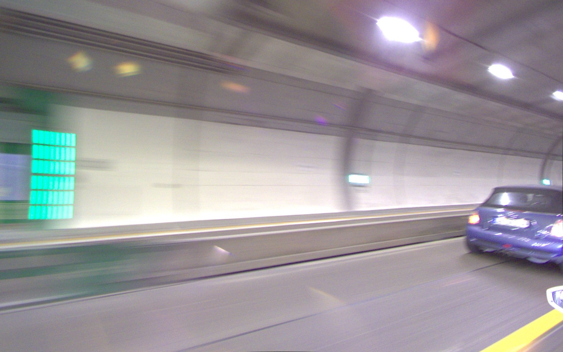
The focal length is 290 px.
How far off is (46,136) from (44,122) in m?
0.39

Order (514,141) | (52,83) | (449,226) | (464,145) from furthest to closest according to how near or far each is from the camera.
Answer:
(514,141) → (464,145) → (52,83) → (449,226)

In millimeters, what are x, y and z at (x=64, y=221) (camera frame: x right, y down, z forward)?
(-5415, 1031, 7147)

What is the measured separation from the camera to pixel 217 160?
9.33m

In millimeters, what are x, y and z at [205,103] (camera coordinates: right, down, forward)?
(-2376, -2173, 8719)

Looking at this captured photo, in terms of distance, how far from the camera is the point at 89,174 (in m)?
7.60

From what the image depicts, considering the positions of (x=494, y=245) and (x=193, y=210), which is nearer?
(x=494, y=245)

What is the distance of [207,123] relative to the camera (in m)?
8.95

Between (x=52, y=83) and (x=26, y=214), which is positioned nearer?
(x=52, y=83)

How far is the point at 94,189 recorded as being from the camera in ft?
25.0

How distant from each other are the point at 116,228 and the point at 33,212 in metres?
2.59

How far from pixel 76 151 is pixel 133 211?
6.61 feet

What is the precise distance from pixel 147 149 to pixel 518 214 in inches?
334

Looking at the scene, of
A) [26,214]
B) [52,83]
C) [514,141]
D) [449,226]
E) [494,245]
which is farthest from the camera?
[514,141]

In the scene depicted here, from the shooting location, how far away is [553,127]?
18.7m

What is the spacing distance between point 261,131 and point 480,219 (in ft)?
22.9

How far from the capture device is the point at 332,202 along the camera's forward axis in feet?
38.1

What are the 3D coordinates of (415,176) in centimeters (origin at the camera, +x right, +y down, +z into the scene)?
(662, -7, 1453)

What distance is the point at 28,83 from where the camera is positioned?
6.65 metres

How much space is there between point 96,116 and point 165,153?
1.94 m

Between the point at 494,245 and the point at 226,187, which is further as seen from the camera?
the point at 226,187

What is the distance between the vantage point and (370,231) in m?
5.94

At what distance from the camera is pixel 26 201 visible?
7827 millimetres
